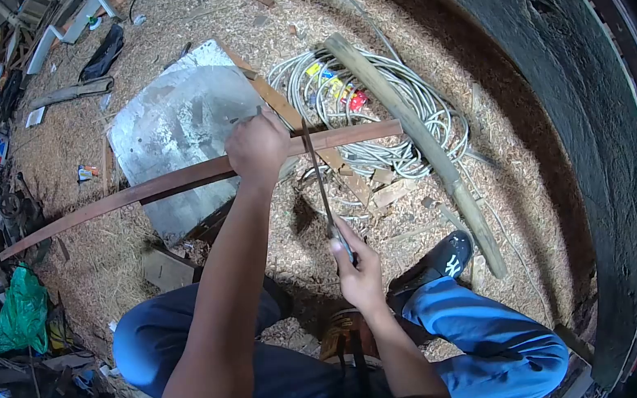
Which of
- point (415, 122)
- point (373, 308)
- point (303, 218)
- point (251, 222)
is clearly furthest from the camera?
point (303, 218)

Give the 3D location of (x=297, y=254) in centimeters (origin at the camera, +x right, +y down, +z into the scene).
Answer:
(-5.4, 14.5, 64.4)

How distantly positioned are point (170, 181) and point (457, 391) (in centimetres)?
65.1

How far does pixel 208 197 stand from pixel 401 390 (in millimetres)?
475

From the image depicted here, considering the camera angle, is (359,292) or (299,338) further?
(299,338)

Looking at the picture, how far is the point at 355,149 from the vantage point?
605mm

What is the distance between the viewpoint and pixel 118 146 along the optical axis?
395 mm

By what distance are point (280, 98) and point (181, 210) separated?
1.207ft

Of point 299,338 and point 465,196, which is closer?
point 465,196

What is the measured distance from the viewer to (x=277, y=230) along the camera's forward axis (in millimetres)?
642

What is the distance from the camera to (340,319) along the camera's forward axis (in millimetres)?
617

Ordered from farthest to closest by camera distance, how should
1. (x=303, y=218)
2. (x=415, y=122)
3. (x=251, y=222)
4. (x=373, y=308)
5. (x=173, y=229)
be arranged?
(x=303, y=218) > (x=415, y=122) > (x=173, y=229) > (x=373, y=308) > (x=251, y=222)

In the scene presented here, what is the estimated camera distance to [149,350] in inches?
7.43

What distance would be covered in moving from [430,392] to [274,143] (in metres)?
0.48

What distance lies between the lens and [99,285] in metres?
0.64

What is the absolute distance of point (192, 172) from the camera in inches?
15.73

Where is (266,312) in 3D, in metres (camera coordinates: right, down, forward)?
(-0.107, 0.238, 0.481)

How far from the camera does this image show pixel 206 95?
16.40 inches

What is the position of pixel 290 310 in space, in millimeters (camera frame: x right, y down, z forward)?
(-75, 307, 644)

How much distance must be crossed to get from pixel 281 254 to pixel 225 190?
0.28m

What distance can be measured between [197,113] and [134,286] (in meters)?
0.64

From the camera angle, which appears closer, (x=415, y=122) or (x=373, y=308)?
(x=373, y=308)

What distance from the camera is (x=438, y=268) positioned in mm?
570
